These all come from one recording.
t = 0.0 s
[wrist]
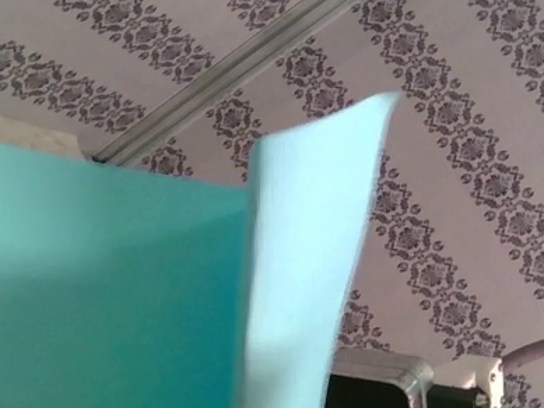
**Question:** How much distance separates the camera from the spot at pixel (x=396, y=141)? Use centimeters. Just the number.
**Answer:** 76.5

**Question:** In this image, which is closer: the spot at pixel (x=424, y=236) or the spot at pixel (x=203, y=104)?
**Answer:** spot at pixel (x=424, y=236)

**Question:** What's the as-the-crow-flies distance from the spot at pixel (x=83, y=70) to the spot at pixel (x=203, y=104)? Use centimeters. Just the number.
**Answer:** 19.8

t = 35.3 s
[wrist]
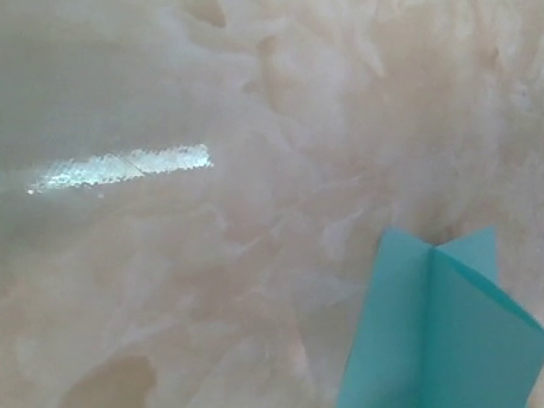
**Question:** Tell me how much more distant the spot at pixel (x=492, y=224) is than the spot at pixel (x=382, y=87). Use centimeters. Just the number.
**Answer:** 6.3

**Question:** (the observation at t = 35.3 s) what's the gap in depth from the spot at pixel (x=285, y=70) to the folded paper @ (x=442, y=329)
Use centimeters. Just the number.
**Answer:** 4.8

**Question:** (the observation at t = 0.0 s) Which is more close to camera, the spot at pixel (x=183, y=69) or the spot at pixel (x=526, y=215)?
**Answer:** spot at pixel (x=526, y=215)

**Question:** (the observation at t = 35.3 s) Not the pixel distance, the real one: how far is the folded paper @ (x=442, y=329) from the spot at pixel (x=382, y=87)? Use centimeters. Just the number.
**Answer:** 9.9

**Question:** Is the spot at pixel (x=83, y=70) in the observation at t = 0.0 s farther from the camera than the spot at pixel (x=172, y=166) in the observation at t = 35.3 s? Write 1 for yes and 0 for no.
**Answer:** 1

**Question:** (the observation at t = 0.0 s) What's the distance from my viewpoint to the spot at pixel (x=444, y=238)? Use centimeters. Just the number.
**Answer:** 72.8

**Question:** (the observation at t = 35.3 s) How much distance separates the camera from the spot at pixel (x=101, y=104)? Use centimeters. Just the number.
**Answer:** 13.2

